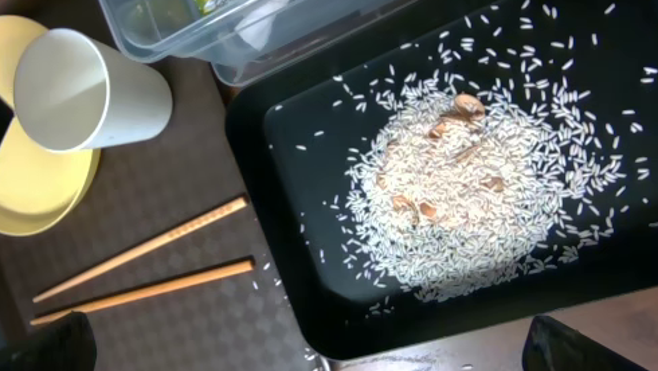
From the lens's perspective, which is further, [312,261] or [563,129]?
[312,261]

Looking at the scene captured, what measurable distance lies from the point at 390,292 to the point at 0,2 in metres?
0.42

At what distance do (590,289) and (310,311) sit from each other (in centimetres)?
17.2

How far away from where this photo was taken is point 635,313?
0.27 metres

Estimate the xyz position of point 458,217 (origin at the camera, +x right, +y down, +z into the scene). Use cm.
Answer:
(8.3, 2.1, 28.6)

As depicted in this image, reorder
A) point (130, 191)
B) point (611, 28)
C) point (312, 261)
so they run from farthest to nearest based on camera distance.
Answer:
point (130, 191) > point (312, 261) > point (611, 28)

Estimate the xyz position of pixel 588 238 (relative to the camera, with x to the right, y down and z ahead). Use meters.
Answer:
(0.156, 0.032, 0.270)

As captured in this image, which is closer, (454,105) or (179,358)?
(454,105)

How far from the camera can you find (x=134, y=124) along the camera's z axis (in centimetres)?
29.0

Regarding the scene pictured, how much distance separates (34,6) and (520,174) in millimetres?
409

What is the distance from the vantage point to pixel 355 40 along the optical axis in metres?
0.28

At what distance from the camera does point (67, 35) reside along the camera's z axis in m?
0.26

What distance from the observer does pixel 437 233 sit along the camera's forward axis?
0.955 ft

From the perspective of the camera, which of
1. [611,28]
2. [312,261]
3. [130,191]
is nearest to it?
[611,28]

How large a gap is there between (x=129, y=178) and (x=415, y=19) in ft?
0.82

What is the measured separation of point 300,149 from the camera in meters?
0.31

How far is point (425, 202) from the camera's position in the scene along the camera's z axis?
29.1 centimetres

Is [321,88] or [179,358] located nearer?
[321,88]

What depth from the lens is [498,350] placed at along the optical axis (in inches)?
11.49

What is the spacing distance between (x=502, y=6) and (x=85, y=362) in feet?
0.93

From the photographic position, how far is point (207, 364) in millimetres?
346

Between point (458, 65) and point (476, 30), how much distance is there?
0.075ft

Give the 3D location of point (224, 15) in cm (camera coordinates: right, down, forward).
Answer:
(-5.6, -9.1, 23.2)
